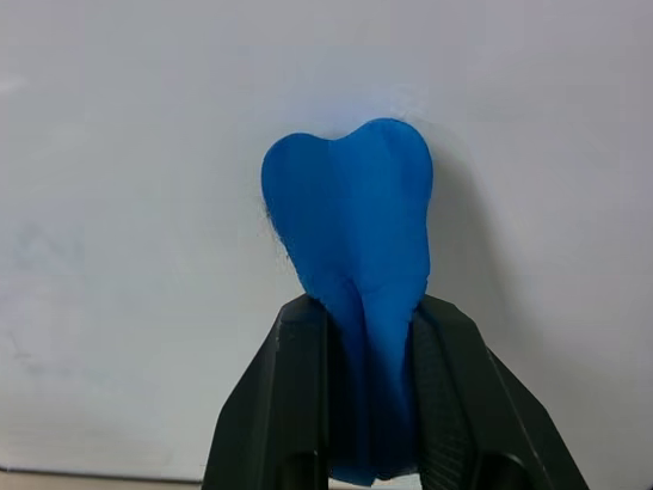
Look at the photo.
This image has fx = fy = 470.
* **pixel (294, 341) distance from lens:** 3 in
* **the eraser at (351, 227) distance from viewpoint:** 4 in
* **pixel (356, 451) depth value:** 3 in
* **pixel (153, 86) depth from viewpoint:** 4 in
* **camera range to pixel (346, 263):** 3 in
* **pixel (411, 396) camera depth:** 3 in
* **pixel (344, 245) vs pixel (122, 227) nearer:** pixel (344, 245)
